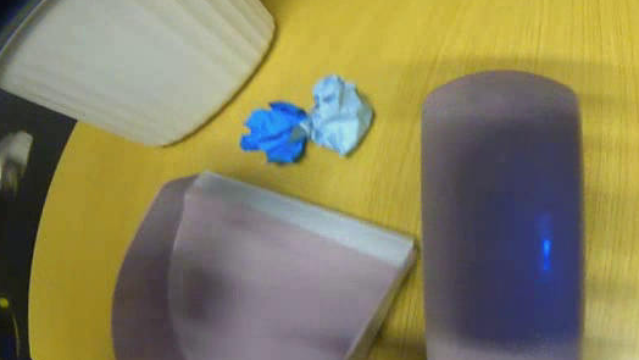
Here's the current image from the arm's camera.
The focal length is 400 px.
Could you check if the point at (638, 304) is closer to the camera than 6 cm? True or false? False.
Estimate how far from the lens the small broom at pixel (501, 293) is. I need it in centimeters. 6.7 cm.
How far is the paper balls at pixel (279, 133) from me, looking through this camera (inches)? 9.8 in.
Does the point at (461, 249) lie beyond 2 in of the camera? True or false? True.
